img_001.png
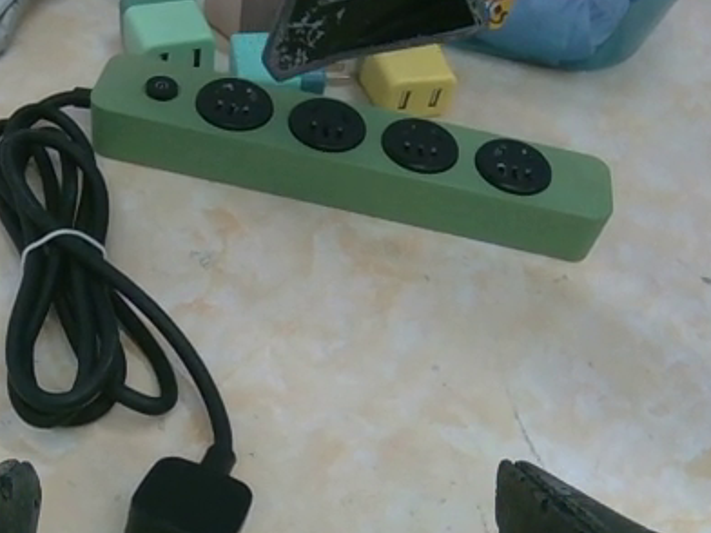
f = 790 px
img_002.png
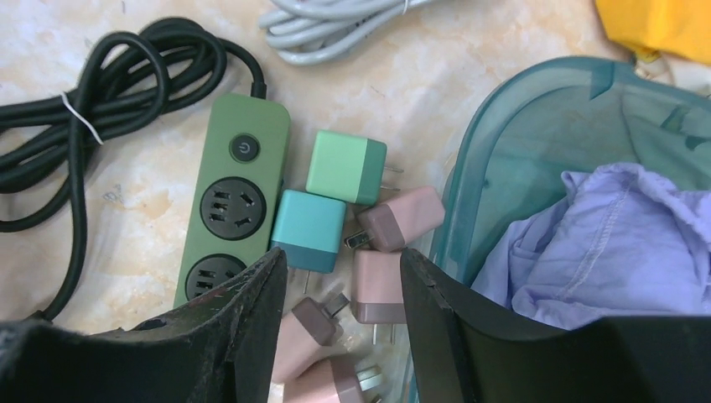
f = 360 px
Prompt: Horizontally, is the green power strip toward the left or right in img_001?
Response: Right

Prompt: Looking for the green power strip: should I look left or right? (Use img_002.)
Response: Left

